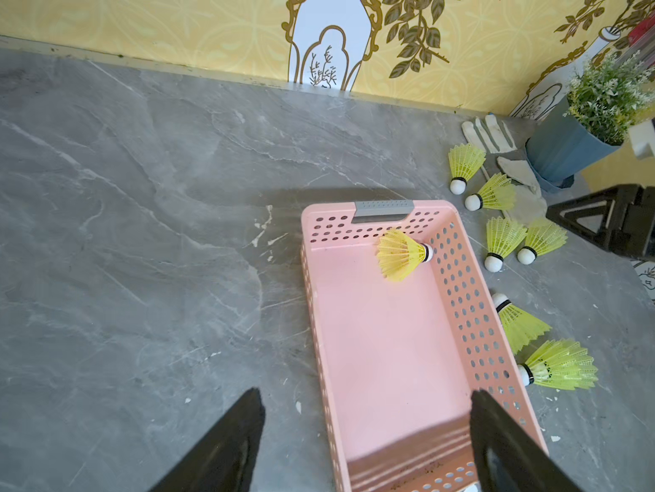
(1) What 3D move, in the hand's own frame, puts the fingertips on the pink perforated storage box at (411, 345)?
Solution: 6.5 cm to the right / 18.7 cm down / 21.1 cm forward
